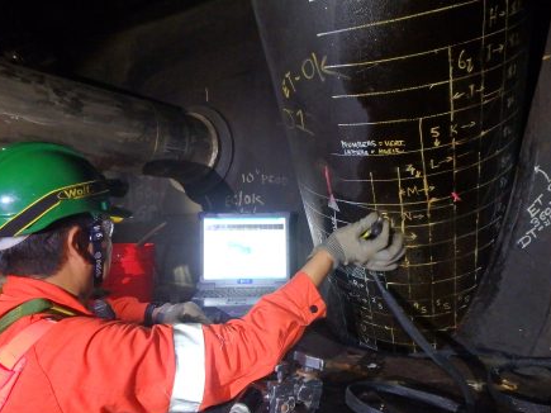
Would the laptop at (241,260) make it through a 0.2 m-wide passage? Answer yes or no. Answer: no
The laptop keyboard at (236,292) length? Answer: Roughly 0.28 m at its longest.
